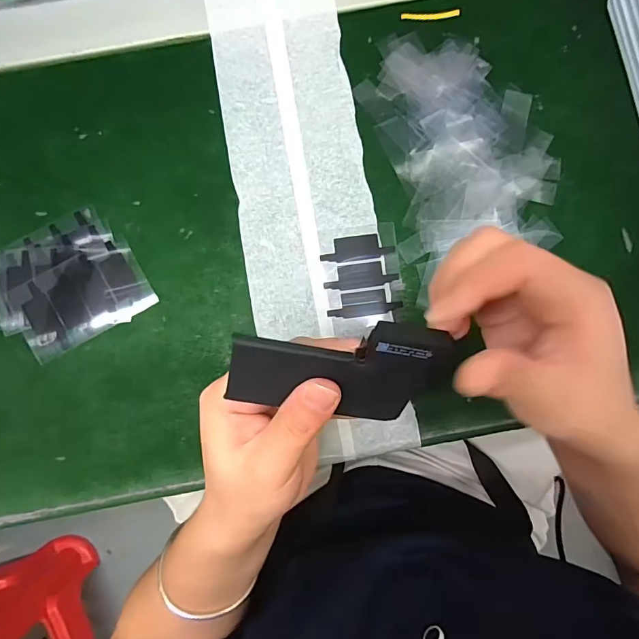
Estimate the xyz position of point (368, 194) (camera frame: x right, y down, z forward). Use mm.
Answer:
(34, -84, 286)

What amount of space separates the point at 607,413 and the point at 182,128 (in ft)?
0.978

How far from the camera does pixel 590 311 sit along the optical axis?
16.3 centimetres

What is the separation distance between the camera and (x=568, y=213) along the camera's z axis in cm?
28.0

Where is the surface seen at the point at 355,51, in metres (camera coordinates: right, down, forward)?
(0.025, -0.185, 0.292)

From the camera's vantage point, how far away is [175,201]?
11.32 inches

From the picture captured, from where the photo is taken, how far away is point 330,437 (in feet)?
0.888

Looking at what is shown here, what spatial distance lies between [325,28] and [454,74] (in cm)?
9.4

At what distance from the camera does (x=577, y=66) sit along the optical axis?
285mm

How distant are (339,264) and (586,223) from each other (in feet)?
0.553

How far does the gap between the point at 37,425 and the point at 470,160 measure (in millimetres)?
335

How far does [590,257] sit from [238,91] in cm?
26.3

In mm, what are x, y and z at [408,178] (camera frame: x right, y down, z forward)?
(61, -95, 285)

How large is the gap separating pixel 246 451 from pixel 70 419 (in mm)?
155

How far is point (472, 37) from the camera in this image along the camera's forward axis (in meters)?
0.290

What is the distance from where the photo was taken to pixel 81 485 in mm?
272

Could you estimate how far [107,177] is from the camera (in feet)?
0.954

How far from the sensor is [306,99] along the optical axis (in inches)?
11.46
